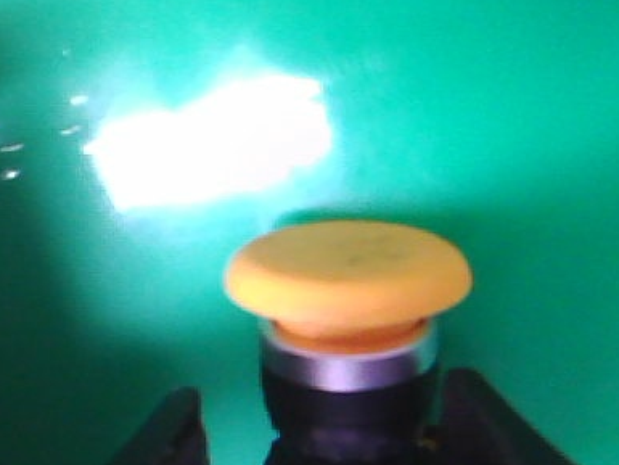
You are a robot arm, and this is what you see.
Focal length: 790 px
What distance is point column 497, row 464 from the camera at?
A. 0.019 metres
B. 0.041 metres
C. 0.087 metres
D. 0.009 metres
C.
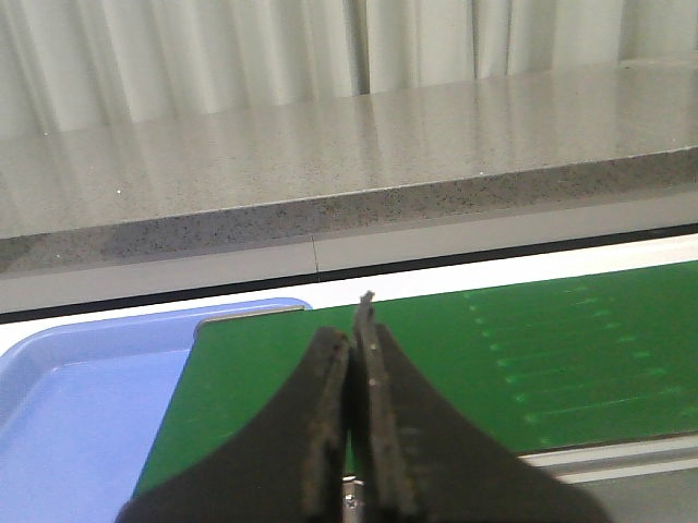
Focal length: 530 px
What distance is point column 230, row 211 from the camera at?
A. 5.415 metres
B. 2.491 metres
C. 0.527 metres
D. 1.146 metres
C.
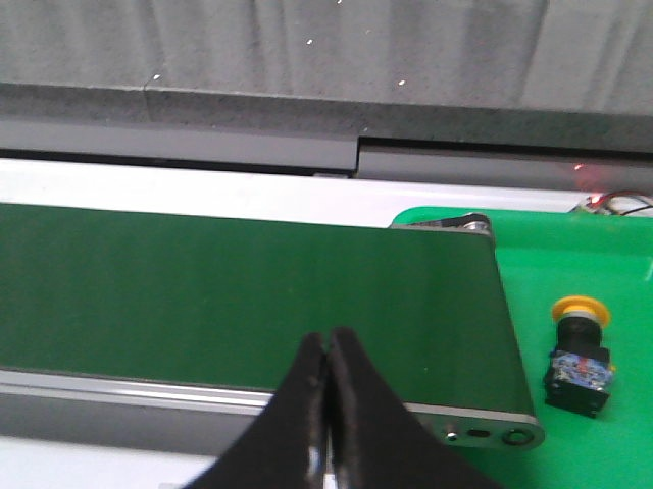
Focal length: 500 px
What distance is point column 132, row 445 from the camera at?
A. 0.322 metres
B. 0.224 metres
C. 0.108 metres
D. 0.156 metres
A.
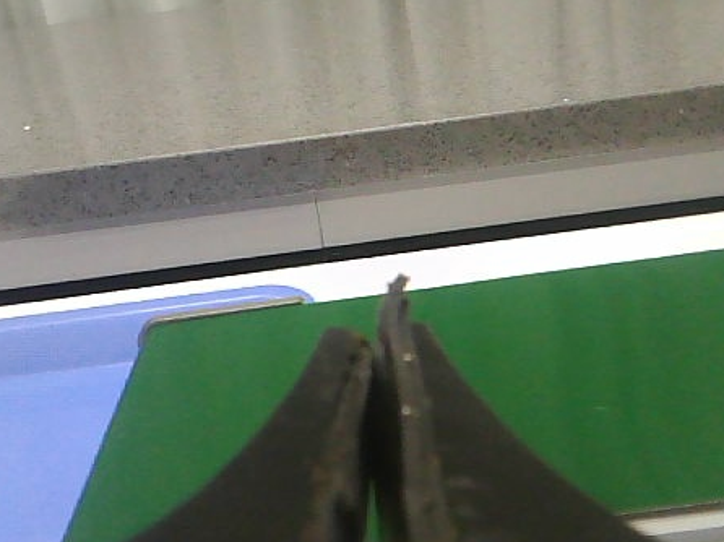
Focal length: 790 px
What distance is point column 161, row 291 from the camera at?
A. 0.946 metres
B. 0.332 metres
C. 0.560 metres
C.
